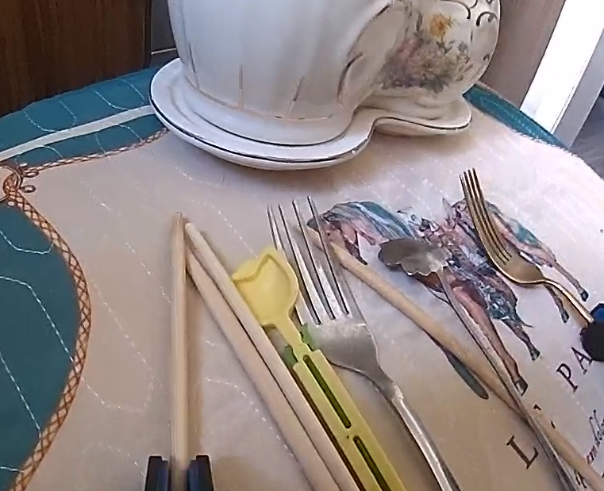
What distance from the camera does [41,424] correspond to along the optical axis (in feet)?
0.37

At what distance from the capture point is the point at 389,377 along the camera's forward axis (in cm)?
15.7

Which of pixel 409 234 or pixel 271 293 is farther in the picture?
pixel 409 234

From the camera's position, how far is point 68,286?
0.477ft

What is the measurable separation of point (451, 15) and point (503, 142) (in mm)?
130

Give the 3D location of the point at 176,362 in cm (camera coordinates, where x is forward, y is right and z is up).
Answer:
(13.8, -3.7, -3.4)

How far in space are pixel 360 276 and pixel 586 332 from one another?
11.5 centimetres

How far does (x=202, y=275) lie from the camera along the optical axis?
16.3cm

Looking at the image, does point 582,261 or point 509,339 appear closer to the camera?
point 509,339

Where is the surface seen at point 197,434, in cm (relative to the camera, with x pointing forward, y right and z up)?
(12.5, -2.8, -5.2)

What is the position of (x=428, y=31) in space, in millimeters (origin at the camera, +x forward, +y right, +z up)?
(196, 59, 95)

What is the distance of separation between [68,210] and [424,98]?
0.17m

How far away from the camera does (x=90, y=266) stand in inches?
6.04

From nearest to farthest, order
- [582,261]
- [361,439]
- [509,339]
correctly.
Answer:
[361,439]
[509,339]
[582,261]

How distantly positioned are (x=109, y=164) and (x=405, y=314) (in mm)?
131

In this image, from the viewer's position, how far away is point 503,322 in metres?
0.19

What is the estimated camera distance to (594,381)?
7.29 inches

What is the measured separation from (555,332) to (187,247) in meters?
0.16

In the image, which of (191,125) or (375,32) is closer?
(375,32)

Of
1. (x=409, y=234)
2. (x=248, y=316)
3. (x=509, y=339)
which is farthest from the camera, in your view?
(x=409, y=234)

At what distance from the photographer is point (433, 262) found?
0.20m

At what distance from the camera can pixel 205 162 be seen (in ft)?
0.68

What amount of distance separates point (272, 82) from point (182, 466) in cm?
13.2
